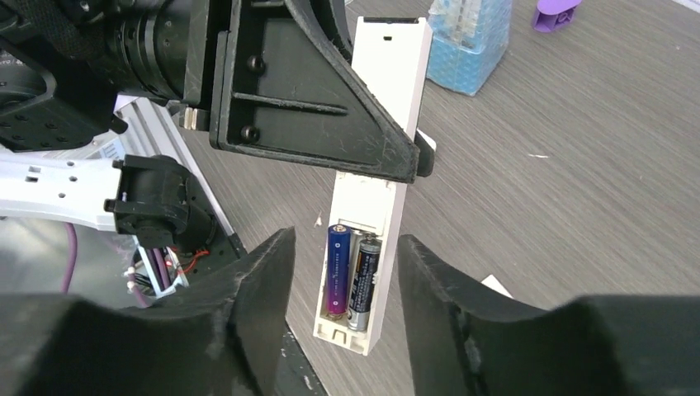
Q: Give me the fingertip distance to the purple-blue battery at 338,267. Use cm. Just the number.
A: 2
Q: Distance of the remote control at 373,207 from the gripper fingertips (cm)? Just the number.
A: 2
